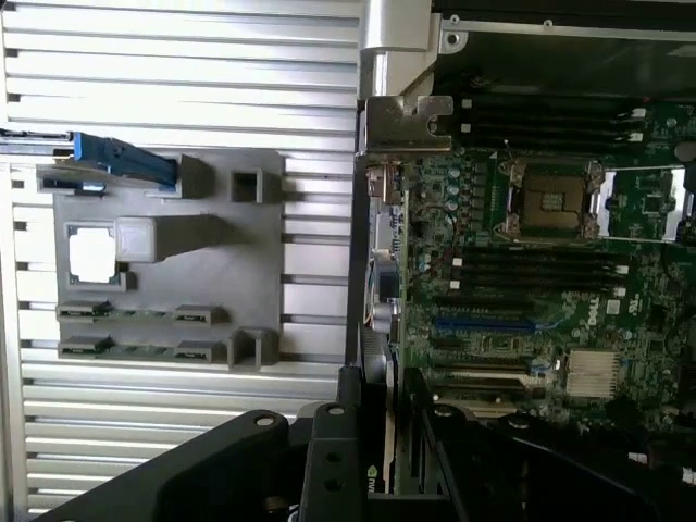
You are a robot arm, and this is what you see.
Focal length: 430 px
Prompt: How much distance separates the camera from the spot at pixel (451,442)?
Response: approximately 9.4 cm

Prompt: How far into the scene is the spot at pixel (621,415), counting from the camera?
Response: approximately 37.8 cm

Prompt: Camera-to-spot at pixel (629,363) range?
Response: approximately 40.0 cm

Prompt: What is the distance between the camera and the spot at pixel (695,172)?
Response: approximately 36.7 cm

Prompt: I want to know how far the spot at pixel (99,61) is from the spot at pixel (629,363).
Response: approximately 57.6 cm

